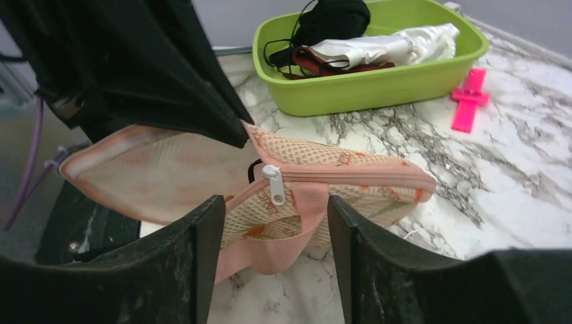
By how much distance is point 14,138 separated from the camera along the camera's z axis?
53.9cm

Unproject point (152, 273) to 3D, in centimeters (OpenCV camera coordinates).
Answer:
(-3.2, 2.6, 6.8)

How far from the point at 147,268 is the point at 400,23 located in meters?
0.669

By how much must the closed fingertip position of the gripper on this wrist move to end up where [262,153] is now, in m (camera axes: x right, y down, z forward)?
(-0.008, -0.024, 0.018)

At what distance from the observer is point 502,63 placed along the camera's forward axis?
1.712 ft

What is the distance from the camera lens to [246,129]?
0.170 metres

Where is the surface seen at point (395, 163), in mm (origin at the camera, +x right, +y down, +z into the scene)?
(67, -1, 181)

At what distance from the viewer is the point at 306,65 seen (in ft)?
1.575

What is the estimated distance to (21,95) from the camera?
620 millimetres

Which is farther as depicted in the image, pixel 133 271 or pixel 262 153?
pixel 262 153

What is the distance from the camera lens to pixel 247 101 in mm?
533

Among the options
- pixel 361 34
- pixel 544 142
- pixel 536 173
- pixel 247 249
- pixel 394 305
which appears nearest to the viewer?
pixel 394 305

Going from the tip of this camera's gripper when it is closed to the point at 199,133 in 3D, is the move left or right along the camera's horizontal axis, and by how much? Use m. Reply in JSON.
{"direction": "left", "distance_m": 0.045}

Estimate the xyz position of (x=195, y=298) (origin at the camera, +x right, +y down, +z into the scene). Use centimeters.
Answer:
(-3.2, 4.6, 10.0)

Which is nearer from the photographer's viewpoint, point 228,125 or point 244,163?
point 228,125

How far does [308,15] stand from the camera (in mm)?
521

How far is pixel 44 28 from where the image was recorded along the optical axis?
0.380 ft

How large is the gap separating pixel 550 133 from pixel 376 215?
35.9cm

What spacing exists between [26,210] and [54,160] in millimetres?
98

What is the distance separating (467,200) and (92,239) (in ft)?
1.484

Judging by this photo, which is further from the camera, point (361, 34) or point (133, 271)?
point (361, 34)

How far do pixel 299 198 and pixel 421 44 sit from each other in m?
0.435

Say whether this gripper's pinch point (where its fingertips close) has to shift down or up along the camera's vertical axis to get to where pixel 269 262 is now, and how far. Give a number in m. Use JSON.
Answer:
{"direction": "down", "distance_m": 0.042}

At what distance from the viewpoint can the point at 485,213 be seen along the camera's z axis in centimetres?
32.0

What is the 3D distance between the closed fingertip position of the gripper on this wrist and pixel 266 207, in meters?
0.021

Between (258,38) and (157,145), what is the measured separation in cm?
42.2

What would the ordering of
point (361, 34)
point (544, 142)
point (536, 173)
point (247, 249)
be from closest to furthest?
point (247, 249) → point (536, 173) → point (544, 142) → point (361, 34)
